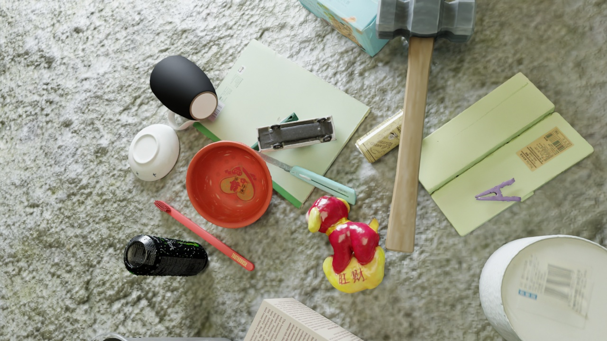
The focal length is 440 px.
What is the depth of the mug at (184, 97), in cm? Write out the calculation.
Edges: (166, 57), (200, 120)
Physical size ≈ 11.8 cm
Size in pixels = sqrt((200 - 166)^2 + (120 - 57)^2) = 72 px
Distance from the camera = focal length * physical size / size in pixels = 440 * 11.8 / 72 = 72.1 cm
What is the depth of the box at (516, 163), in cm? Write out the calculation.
Edges: (433, 200), (557, 112)
Physical size ≈ 19.2 cm
Size in pixels = sqrt((557 - 433)^2 + (200 - 112)^2) = 152 px
Distance from the camera = focal length * physical size / size in pixels = 440 * 19.2 / 152 = 55.6 cm
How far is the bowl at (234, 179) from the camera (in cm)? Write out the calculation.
Edges: (231, 141), (231, 228)
Physical size ≈ 13.0 cm
Size in pixels = 228 - 141 = 87 px
Distance from the camera = focal length * physical size / size in pixels = 440 * 13.0 / 87 = 65.7 cm
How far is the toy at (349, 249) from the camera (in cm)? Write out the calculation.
Edges: (325, 195), (360, 291)
Physical size ≈ 13.4 cm
Size in pixels = sqrt((360 - 325)^2 + (291 - 195)^2) = 102 px
Distance from the camera = focal length * physical size / size in pixels = 440 * 13.4 / 102 = 57.8 cm
